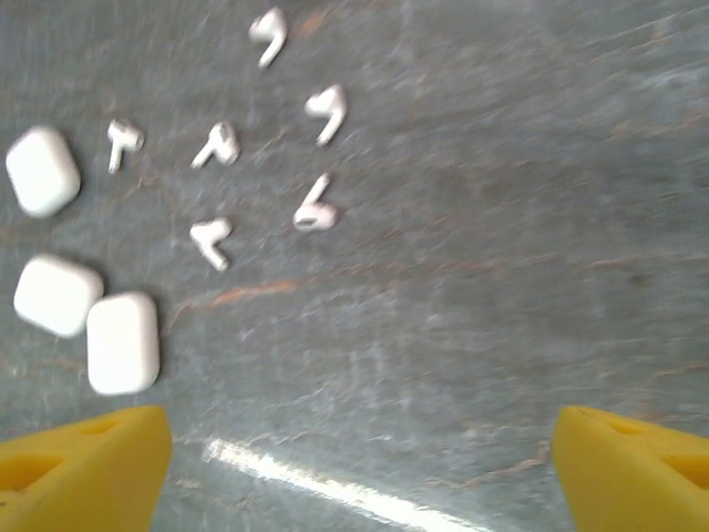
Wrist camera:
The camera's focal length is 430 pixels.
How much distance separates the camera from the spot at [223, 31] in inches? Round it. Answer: 12
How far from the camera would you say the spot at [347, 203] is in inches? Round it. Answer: 10
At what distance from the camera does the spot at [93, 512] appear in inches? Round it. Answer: 3
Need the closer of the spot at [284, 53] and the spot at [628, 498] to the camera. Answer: spot at [628, 498]
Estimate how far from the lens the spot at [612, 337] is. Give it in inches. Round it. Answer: 8
